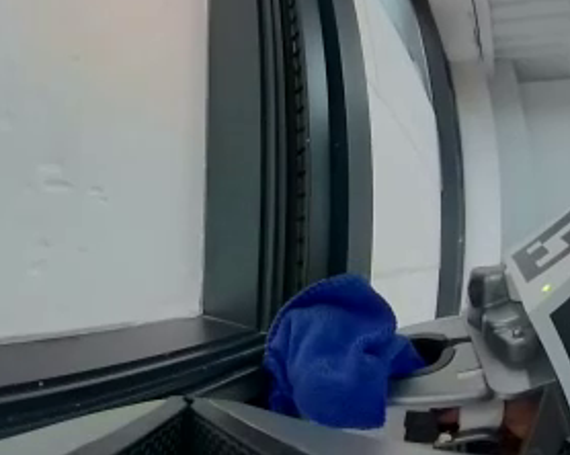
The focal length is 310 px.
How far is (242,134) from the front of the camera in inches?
8.92

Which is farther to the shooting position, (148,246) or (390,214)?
(390,214)

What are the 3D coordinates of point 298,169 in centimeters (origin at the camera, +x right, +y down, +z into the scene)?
(1.0, -3.9, 21.5)

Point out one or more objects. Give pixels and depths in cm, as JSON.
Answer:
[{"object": "bunched blue cloth", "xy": [337, 347], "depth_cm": 14.2}]

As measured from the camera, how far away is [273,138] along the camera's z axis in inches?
8.48

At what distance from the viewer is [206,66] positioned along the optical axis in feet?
0.808

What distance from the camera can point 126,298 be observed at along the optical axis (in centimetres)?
17.9

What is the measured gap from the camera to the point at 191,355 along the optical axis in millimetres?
155

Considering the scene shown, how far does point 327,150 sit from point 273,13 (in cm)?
11.5

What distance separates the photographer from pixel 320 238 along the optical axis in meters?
0.222

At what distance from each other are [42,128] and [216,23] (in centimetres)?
18.5

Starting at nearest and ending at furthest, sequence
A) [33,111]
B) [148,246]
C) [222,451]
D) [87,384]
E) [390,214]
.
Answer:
[222,451], [87,384], [33,111], [148,246], [390,214]

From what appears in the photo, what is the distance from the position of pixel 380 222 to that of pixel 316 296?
570 millimetres

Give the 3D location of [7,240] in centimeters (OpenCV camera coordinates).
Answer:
(-14.0, 0.4, 11.6)

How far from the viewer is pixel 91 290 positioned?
15.8 cm

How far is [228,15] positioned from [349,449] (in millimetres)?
298

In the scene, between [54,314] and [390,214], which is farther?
[390,214]

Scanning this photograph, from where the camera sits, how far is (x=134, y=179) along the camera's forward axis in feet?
0.611
